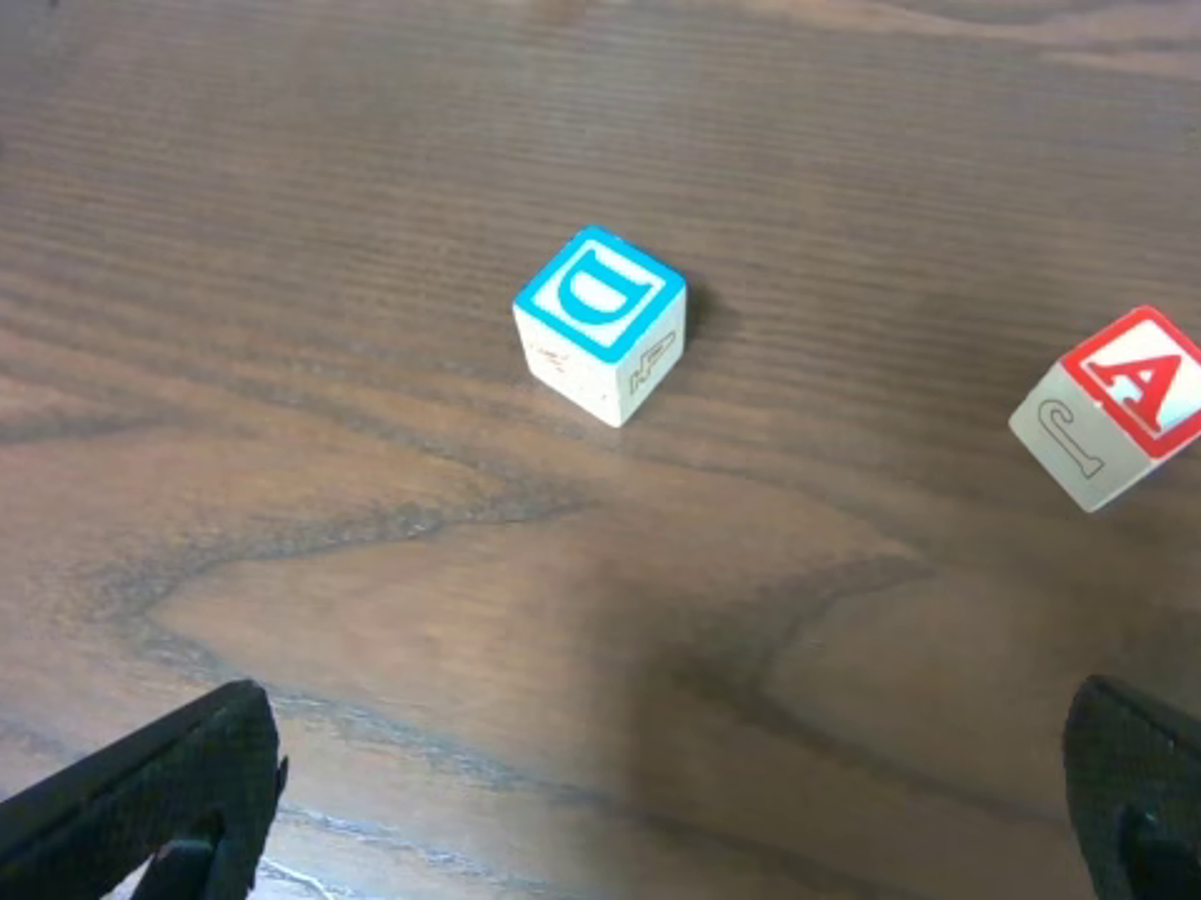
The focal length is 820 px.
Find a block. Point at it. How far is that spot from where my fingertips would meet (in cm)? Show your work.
Where the fingertips would meet: at (656, 744), depth ≈ 9.5 cm
Block: at (1134, 391), depth ≈ 17.2 cm
Ahead = object depth − fingertip depth = 17.2 − 9.5 = 7.7 cm
Right of the fingertips ≈ 10.2 cm
Down from the fingertips ≈ -4.7 cm
Straight-line distance = √(ahead² + right² + down²) = √(7.7² + 10.2² + (-4.7)²) = 13.6 cm
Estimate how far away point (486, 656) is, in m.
0.18
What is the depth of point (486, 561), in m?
0.18
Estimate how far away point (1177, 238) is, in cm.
22.4
